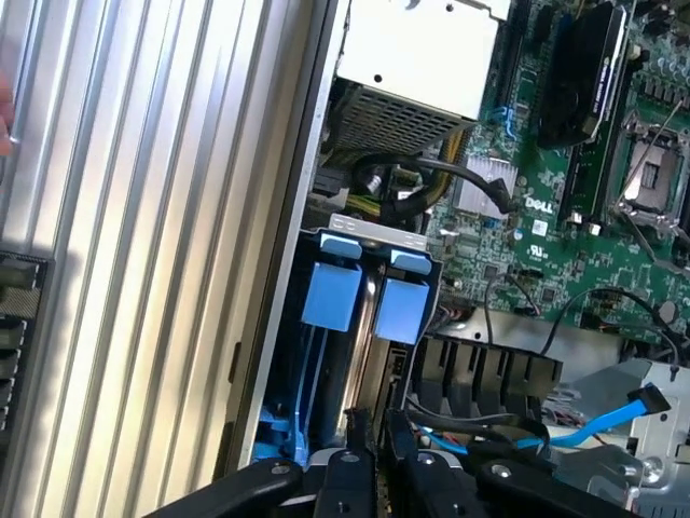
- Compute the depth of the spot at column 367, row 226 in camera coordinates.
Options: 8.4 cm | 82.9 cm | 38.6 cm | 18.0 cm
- 18.0 cm
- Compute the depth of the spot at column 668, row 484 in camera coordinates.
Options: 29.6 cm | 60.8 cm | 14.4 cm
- 29.6 cm
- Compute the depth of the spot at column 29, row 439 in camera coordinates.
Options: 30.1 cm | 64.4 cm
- 30.1 cm
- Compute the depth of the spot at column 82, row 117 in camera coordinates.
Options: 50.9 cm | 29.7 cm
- 29.7 cm
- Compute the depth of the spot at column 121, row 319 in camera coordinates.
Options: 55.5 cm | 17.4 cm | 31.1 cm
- 31.1 cm
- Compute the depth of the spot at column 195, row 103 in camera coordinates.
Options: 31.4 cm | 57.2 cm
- 31.4 cm
